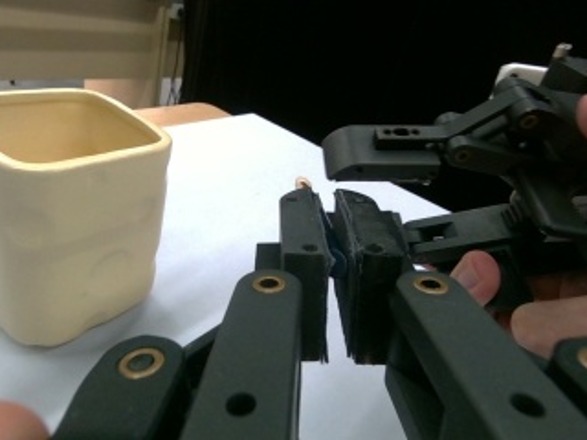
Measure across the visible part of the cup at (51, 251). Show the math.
Real span ≈ 13.6 cm
Edges: (51, 90), (51, 345)
Span in the image = 345 - 90 = 255 px
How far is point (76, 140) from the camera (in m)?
0.238
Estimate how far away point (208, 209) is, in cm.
36.5
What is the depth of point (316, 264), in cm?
8.2
